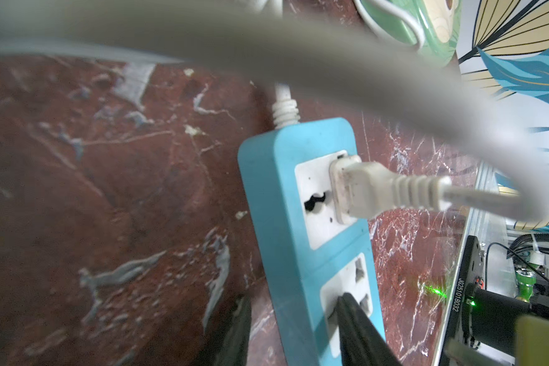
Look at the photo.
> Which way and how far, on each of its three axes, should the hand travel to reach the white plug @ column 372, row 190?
right by 3.1 cm, then up by 4.8 cm, then forward by 1.0 cm
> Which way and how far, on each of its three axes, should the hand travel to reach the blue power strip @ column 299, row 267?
right by 0.2 cm, then up by 2.3 cm, then back by 0.3 cm
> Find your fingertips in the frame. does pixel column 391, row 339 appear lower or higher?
lower
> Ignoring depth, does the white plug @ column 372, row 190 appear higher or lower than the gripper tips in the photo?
higher
